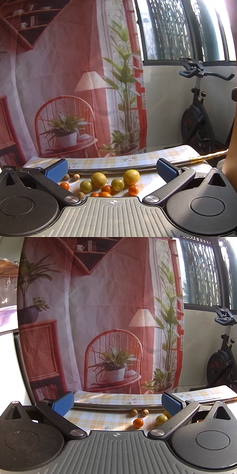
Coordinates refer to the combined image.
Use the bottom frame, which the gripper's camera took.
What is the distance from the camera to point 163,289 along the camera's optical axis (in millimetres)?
915

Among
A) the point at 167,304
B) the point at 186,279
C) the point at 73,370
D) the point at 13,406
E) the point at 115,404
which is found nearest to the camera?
the point at 13,406

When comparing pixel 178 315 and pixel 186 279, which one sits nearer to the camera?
pixel 178 315

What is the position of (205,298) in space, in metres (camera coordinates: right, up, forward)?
(1.163, 0.767, 1.436)

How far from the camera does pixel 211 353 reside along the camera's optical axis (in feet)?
4.769

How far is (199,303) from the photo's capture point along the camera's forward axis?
146.9 centimetres

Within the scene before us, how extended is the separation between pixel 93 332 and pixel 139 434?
2.350 ft

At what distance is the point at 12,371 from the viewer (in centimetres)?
98.0

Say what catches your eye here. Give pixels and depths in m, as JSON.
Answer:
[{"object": "checked tablecloth", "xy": [101, 417], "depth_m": 0.515}, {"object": "small orange fruit", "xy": [138, 422], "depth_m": 0.440}]

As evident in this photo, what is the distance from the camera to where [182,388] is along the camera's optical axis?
1573mm

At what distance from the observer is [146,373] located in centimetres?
101.7

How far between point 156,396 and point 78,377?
442 millimetres

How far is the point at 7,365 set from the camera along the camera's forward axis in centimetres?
90.7

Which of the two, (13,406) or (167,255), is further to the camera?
(167,255)

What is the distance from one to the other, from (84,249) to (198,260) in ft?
5.437

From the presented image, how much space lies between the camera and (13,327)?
1008mm

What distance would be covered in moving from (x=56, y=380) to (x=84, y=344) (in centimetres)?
25.8

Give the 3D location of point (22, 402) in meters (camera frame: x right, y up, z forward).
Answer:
(-0.971, -0.465, 1.069)
